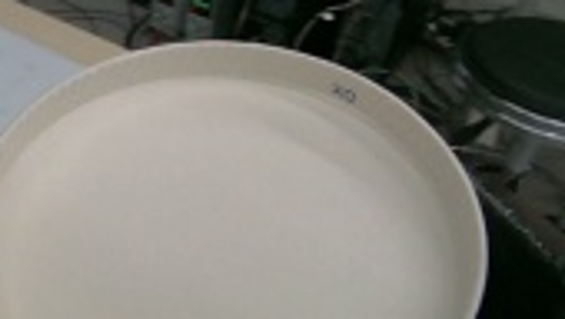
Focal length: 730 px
Along the viewing direction, how far away is the spot at pixel x=254, y=270? (Unit: millimetres) Tell me briefly. -> About 85 millimeters.
How far does the spot at pixel x=377, y=314 lie from the point of view of this shot? (Unit: millimetres) Tell me briefly. -> Estimated at 83 millimeters.
The spot at pixel x=343, y=31 is how far from the camera? (Unit: millimetres) Tell me briefly. -> Roughly 1911 millimeters.
So how far away from us is the spot at pixel x=234, y=177 in this picture? (Unit: millimetres) Tell me briefly. -> Roughly 94 millimeters.
What is the Euclidean distance between the spot at pixel x=164, y=127 and the spot at pixel x=254, y=270? (Unit: millimetres) Tell me briefly. -> ~26 millimeters
